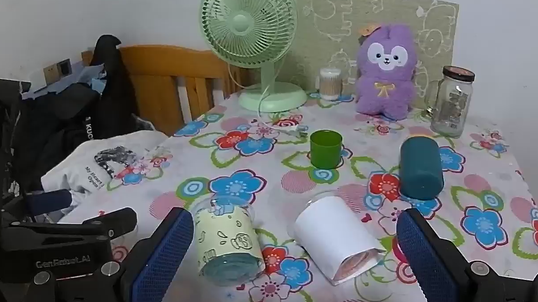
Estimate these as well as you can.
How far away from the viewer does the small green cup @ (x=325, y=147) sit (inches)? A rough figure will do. Approximately 16 in
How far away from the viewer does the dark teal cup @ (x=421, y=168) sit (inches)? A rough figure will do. Approximately 14 in
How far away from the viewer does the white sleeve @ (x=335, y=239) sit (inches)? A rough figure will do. Approximately 9 in
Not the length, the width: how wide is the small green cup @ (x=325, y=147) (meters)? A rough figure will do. Approximately 0.05 m
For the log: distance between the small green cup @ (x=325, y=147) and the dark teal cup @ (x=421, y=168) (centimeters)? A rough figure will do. Approximately 15 cm
